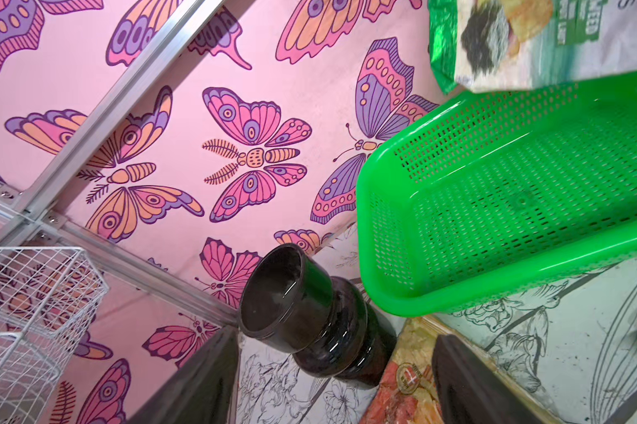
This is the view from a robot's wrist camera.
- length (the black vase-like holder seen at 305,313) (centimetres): 18.4
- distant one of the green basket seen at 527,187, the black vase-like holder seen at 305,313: green basket
